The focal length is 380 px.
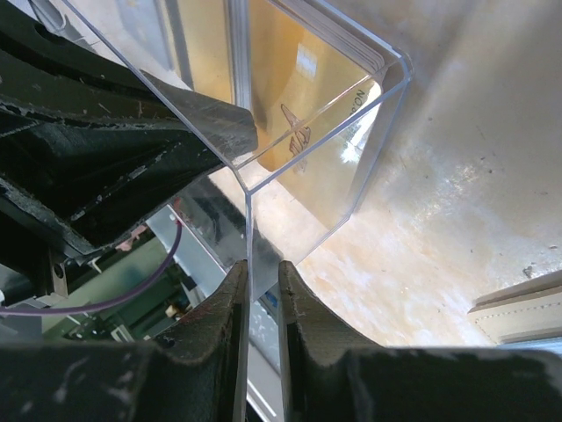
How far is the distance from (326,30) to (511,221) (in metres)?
0.079

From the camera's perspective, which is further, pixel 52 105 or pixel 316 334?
pixel 52 105

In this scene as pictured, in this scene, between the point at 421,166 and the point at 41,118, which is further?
the point at 421,166

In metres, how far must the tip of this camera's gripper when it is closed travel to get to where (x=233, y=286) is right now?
0.039

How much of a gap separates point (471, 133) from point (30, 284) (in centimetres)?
14.6

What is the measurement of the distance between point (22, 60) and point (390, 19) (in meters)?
0.102

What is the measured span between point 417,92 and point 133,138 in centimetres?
9.3

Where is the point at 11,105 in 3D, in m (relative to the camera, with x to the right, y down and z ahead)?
(-0.065, -0.025, 0.090)

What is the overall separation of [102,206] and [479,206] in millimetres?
133

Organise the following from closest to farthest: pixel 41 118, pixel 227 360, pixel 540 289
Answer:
pixel 227 360 < pixel 41 118 < pixel 540 289

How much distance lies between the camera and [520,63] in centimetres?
8.5

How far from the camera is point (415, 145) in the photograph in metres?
0.124

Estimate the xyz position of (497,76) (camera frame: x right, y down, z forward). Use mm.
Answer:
(52, -32, 91)

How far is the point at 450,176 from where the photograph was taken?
121mm

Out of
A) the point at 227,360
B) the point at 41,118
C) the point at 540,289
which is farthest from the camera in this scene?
the point at 540,289

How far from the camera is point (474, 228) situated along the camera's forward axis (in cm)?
12.5

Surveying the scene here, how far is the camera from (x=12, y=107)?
0.091 meters

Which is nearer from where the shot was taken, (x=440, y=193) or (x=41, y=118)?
(x=41, y=118)

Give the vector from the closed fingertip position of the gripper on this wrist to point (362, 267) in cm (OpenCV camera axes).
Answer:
(5.0, 0.9, 5.7)

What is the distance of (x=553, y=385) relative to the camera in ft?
0.103

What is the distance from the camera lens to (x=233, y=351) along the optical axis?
7.4cm

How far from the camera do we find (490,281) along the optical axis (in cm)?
13.4

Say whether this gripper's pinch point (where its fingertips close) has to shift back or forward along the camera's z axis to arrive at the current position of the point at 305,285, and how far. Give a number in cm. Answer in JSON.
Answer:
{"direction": "back", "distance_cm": 3.4}

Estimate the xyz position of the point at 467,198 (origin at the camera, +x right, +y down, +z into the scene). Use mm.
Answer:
(59, -4, 120)

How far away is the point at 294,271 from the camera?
0.422 feet

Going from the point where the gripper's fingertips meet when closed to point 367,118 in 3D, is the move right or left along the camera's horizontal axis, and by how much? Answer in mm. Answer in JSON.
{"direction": "right", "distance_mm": 32}
